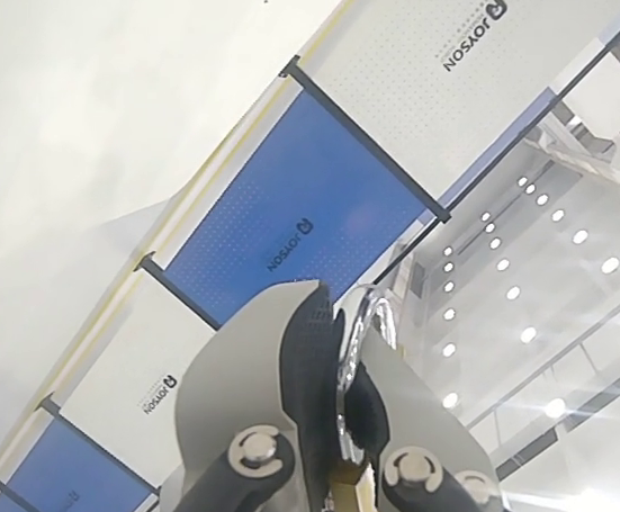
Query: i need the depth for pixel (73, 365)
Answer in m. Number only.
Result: 4.10
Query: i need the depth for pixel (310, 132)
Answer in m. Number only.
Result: 3.25
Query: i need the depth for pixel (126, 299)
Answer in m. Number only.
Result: 3.86
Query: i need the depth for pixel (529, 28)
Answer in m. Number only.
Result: 2.81
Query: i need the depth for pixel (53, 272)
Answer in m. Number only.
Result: 2.53
